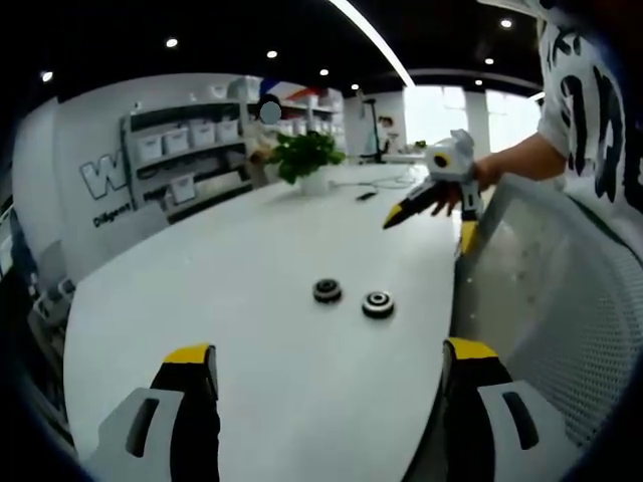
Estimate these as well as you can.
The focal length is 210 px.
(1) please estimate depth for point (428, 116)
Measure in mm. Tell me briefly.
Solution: From the lens, point (428, 116) is about 3939 millimetres away.
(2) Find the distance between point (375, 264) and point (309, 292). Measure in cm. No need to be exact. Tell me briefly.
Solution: In the real scene, point (375, 264) and point (309, 292) are separated by 13 centimetres, point to point.
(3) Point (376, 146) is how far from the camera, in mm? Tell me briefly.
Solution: Point (376, 146) is at a depth of 2064 millimetres.
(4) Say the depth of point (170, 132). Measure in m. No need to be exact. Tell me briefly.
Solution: Point (170, 132) appears at a camera distance of 1.49 metres.
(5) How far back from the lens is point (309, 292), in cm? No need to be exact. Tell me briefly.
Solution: The camera sees point (309, 292) at a depth of 33 centimetres.
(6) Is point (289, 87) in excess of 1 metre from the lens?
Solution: yes
